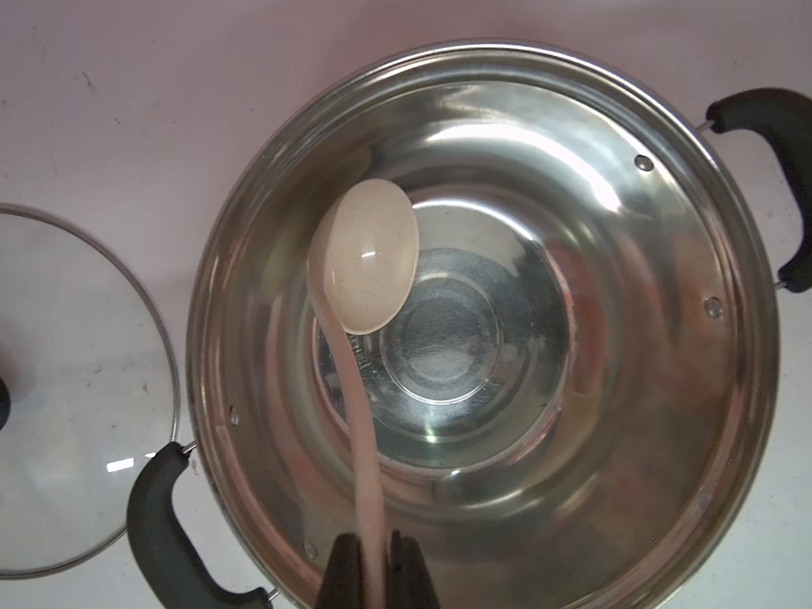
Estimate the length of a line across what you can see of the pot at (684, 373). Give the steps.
Real size ≈ 26.9 cm
Edges: (206, 245), (763, 450)
Apparent size = sqrt((763 - 206)^2 + (450 - 245)^2) = 594 px
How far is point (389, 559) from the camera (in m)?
0.092
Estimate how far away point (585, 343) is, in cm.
29.2
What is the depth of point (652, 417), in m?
0.238
